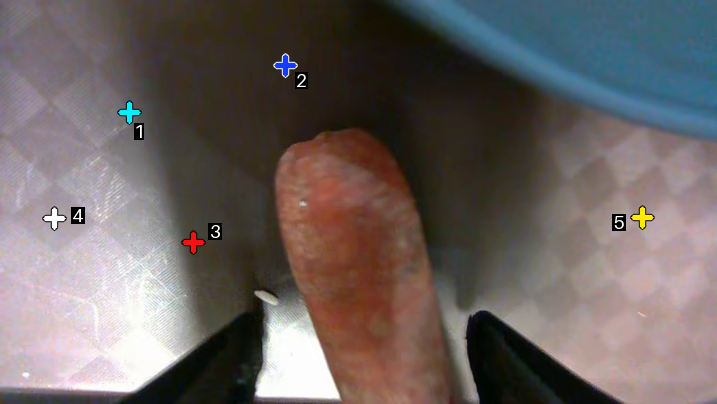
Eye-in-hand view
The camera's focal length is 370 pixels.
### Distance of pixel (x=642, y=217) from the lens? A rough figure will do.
around 10cm

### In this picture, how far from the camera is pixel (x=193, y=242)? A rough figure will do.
around 9cm

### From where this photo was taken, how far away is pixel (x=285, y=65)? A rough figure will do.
around 8cm

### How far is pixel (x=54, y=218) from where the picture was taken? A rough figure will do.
around 8cm

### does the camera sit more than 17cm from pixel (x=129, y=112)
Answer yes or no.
no

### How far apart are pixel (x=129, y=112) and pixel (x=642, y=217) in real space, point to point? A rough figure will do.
around 14cm

